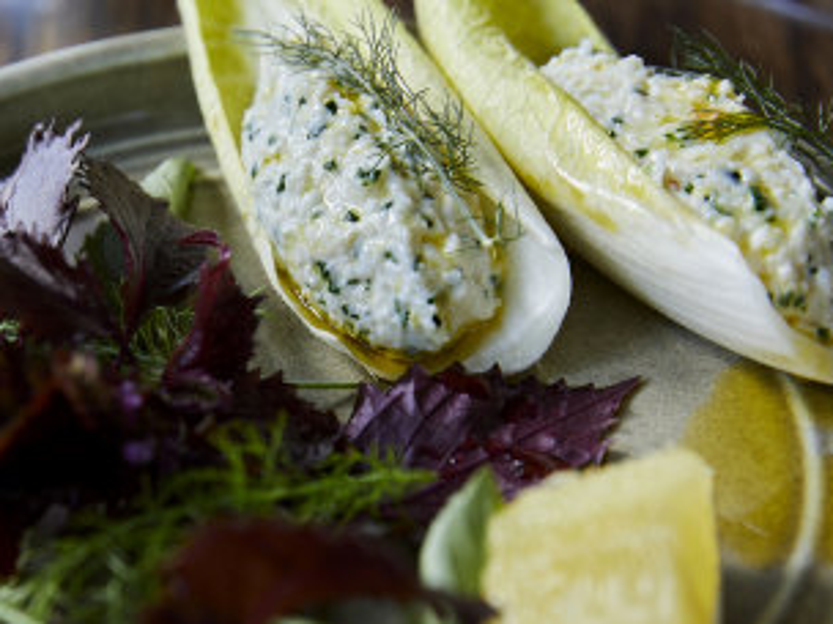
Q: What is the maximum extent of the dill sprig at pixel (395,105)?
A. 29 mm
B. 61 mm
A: B
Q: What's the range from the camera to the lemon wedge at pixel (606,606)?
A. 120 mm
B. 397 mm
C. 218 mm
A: B
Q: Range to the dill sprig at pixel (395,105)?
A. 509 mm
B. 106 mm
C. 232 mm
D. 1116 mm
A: A
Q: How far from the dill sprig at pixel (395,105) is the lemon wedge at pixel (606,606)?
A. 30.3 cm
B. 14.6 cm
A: B
